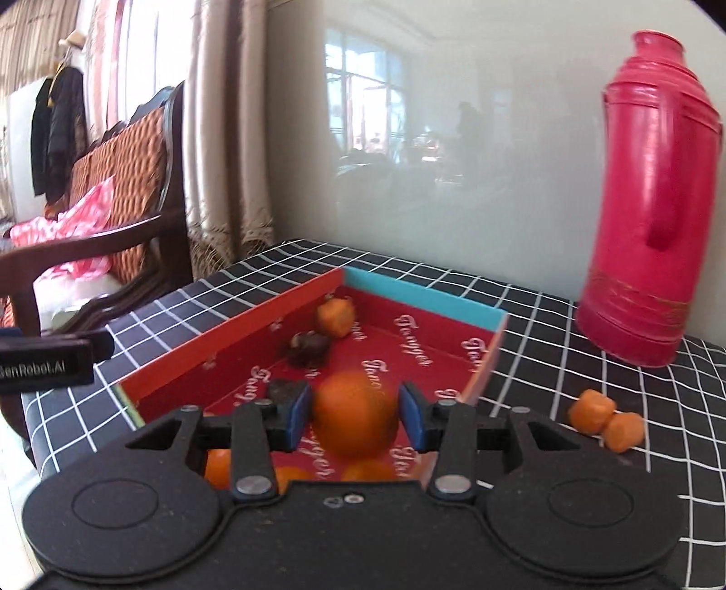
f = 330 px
### The point at (87, 181) vs the point at (169, 136), which is nearer the lens? Reply in plain English.
The point at (169, 136) sits closer.

### What's the camera depth reading for the tray at (253, 312) (millimetres)? Reply in plain English.
Close to 249 mm.

### how about the point at (202, 424), is it farther than 38 mm from the camera
Return a boolean.
True

### is the point at (462, 73) nearer to camera compared to the point at (306, 326)
Return a boolean.
False

### The point at (213, 308) is less than 500 mm from camera, true? Return a boolean.
True

### From this vantage point, how far off is the point at (615, 148) (millimetres)? Reply in plain English.
About 234 mm.

### Could you work out the distance between the point at (87, 181) and the tray at (253, 312) (millimetres)? Reply in plain English.
Approximately 1590 mm.

